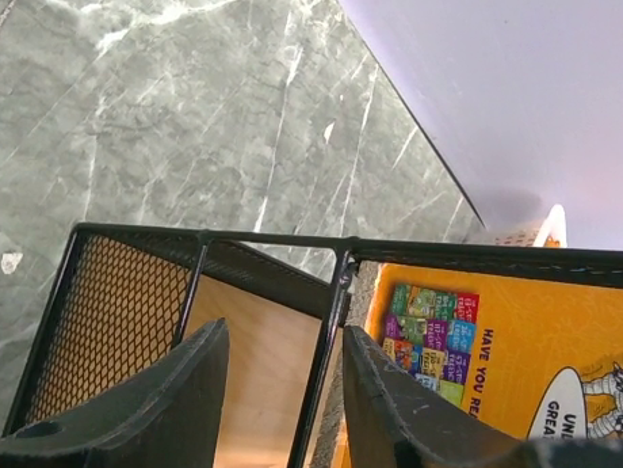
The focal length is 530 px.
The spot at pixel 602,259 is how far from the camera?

About 12.2 centimetres.

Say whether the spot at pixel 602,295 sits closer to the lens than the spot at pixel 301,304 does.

yes

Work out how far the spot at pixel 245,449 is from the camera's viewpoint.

34.2 centimetres.

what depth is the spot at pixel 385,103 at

Somewhere near 48.2 centimetres.

